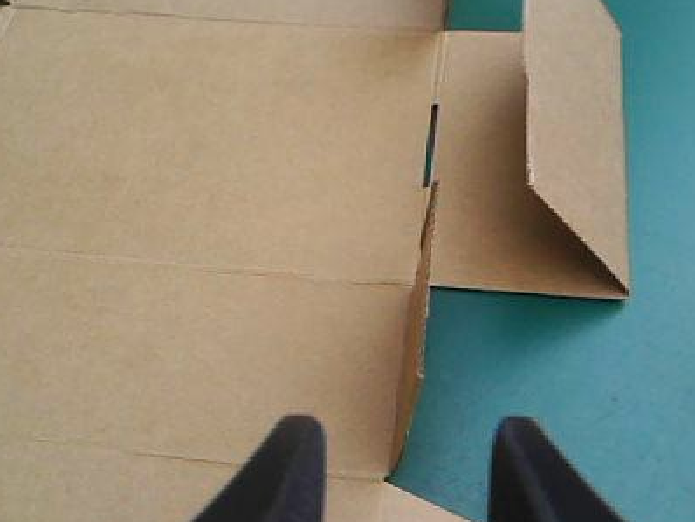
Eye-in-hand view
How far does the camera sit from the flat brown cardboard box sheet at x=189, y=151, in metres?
about 0.480m

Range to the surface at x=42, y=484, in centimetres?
about 38.1cm

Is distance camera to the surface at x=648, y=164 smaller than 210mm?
no

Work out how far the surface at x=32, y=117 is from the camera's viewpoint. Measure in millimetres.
about 501mm

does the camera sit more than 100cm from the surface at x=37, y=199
no

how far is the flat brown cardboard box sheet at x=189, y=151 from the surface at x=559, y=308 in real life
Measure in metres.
about 0.218m

